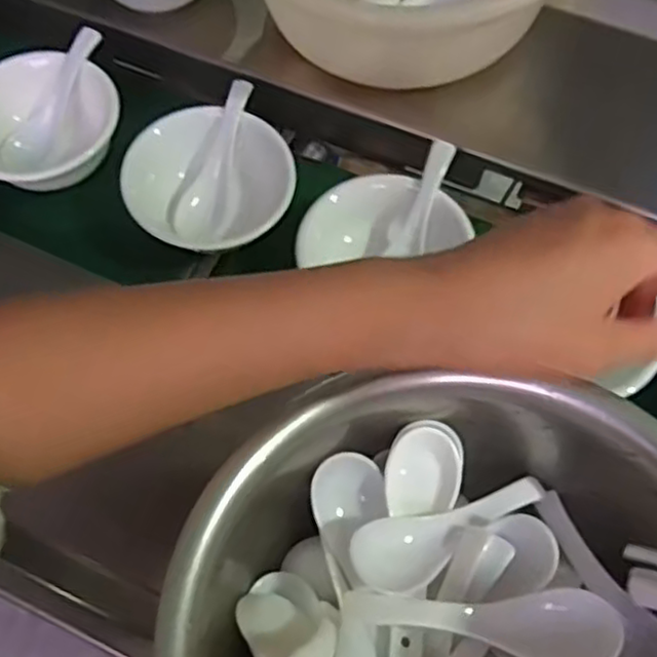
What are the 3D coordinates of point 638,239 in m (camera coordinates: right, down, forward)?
(0.109, -0.030, 0.254)

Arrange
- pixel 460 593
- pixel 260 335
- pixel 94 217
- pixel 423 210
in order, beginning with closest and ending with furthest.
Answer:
pixel 260 335 → pixel 460 593 → pixel 423 210 → pixel 94 217

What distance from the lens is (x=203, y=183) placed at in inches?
20.37

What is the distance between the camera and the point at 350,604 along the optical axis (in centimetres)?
30.3

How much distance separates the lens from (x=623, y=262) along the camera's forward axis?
252 millimetres

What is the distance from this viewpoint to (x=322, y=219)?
18.57 inches

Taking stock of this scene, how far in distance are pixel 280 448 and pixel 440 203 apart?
235 millimetres

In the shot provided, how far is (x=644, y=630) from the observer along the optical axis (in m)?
0.318

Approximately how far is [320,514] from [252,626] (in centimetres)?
6.2

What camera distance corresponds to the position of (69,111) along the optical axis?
55.6 cm

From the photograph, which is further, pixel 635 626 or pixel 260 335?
pixel 635 626

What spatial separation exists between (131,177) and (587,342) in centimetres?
35.7

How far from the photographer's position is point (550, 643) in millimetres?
294

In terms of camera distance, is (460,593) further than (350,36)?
No

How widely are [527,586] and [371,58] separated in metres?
0.382

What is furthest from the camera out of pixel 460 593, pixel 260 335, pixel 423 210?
pixel 423 210

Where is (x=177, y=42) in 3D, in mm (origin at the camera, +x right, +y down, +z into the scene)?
(-116, -216, 572)

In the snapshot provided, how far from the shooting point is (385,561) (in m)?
0.310

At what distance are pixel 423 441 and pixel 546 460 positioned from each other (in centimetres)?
7.6

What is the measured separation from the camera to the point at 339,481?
13.52 inches

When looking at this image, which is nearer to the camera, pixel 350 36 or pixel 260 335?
pixel 260 335

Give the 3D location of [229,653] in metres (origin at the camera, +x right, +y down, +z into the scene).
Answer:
(-0.044, 0.146, 0.303)

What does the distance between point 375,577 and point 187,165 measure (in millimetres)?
339
